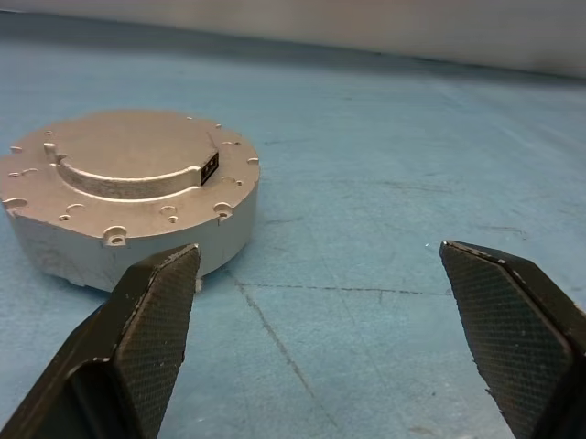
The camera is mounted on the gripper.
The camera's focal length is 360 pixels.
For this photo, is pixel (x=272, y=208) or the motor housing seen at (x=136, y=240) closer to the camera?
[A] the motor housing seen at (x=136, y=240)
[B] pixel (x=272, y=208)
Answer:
A
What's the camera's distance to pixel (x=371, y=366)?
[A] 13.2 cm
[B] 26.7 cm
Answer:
A
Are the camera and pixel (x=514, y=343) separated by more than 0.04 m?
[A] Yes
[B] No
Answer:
A
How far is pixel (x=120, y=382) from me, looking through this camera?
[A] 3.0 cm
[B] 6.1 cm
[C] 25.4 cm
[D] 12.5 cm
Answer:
B
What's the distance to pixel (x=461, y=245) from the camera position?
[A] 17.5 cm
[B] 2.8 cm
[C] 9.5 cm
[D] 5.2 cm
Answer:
C
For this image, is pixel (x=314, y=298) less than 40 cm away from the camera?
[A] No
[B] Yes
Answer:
B
